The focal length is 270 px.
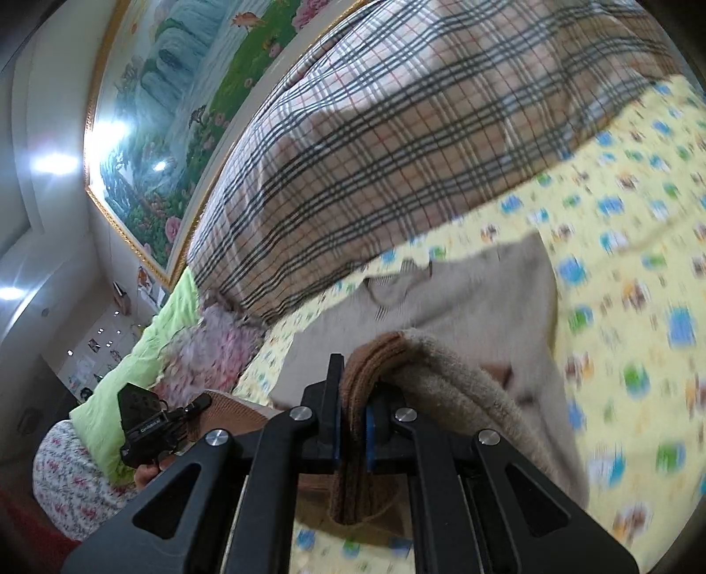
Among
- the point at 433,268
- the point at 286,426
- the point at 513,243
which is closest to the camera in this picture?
the point at 286,426

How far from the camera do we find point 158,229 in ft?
3.593

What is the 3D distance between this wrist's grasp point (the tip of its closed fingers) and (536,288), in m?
0.209

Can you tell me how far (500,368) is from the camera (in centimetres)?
21.5

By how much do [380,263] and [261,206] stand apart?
0.849 feet

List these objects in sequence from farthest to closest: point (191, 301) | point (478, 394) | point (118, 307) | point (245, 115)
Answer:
point (118, 307) > point (191, 301) > point (245, 115) > point (478, 394)

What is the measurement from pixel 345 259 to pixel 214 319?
0.488 meters

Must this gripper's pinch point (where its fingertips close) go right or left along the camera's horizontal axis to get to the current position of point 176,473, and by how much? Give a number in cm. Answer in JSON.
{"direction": "left", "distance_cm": 4.6}

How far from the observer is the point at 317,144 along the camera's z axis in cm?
40.5

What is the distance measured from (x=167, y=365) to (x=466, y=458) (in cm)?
81.7

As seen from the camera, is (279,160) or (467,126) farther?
(279,160)

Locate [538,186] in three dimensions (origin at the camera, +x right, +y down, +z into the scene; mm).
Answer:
(273, -154, 306)

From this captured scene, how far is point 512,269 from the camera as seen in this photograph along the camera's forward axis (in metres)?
0.257

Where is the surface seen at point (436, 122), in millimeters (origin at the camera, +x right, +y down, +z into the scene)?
(124, -248, 326)

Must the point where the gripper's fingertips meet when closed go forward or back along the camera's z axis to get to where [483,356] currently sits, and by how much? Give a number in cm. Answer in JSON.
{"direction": "forward", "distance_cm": 11.5}

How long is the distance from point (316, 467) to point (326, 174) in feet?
1.483

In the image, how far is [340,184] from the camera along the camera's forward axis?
44.6 centimetres

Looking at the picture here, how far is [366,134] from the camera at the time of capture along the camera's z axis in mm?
374

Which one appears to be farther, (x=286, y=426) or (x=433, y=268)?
(x=433, y=268)

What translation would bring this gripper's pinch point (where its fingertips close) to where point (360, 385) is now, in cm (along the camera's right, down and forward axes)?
(0.2, -0.4, -3.7)

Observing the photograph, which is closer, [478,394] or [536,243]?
[478,394]

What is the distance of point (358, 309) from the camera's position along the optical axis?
0.462m

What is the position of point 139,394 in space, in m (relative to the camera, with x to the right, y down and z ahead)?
(-0.290, 0.140, 0.271)

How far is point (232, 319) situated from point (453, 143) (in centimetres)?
75.4

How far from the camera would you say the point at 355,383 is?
0.304 feet

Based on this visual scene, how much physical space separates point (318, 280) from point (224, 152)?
1.762 feet

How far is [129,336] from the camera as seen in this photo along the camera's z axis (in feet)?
7.418
